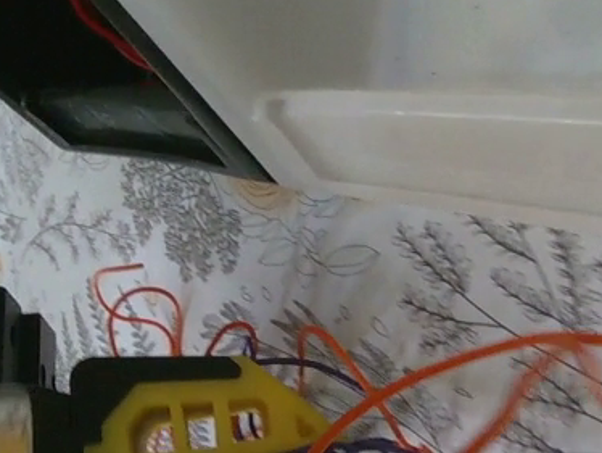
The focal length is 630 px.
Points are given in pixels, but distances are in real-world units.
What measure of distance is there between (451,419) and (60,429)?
0.300ft

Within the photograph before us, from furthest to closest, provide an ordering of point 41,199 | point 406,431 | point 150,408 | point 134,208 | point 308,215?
point 41,199 > point 134,208 > point 308,215 > point 406,431 > point 150,408

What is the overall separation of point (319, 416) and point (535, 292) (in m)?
0.063

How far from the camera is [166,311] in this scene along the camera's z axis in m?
0.251

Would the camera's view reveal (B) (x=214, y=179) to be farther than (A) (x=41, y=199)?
No

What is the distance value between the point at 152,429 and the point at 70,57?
0.469 feet

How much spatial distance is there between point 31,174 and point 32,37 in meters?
0.134

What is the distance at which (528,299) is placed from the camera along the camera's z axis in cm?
13.8

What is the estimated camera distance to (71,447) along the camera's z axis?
5.07 inches

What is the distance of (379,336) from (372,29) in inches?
3.14

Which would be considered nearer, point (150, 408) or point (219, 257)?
point (150, 408)

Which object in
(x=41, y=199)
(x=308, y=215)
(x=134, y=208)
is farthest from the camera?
(x=41, y=199)

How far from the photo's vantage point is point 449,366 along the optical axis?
6.00 inches

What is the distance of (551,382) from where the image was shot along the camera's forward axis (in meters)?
0.136

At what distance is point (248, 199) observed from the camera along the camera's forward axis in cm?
20.8

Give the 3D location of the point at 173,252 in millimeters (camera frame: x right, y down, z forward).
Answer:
(-49, 10, 243)

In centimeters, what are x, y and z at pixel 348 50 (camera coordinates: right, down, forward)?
(1.1, -4.0, 14.5)

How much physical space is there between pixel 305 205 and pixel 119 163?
0.368 feet

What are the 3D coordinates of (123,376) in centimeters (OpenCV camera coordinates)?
(-3.9, 3.3, 13.9)

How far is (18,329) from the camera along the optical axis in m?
0.167

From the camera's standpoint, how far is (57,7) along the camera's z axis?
0.220 metres

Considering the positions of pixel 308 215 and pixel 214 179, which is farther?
pixel 214 179

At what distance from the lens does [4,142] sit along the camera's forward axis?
0.363 meters
